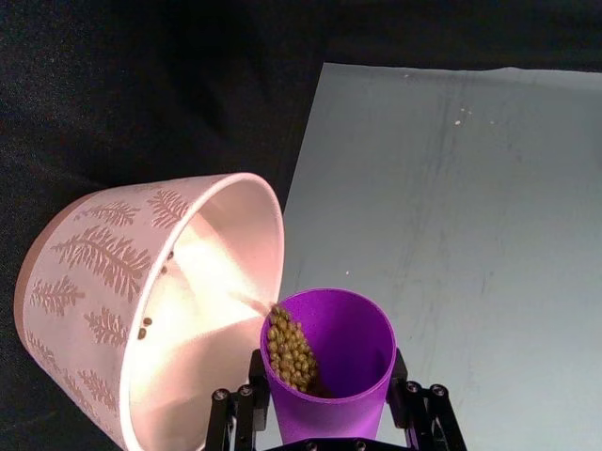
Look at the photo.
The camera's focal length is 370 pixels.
Prompt: Depth of the spot at (x=470, y=18) from the viewer? In millimeters, please. Reply in plain English.
Response: The picture puts the spot at (x=470, y=18) at a depth of 644mm.

Prompt: In terms of depth, which comes first from the camera: the spot at (x=94, y=109) or the spot at (x=154, y=334)? Reply in plain English.
Response: In this photo, of the spot at (x=94, y=109) and the spot at (x=154, y=334), the one closer to the camera is the spot at (x=94, y=109).

Prompt: What's the distance from my viewpoint to the spot at (x=14, y=83)? In millimeters, please. Reply in plain English.
Response: The picture puts the spot at (x=14, y=83) at a depth of 143mm.

Prompt: How far are the spot at (x=55, y=206) and the spot at (x=154, y=334) from each other? In millimeters, please. Reply in plain English.
Response: The actual distance between the spot at (x=55, y=206) and the spot at (x=154, y=334) is close to 95mm.

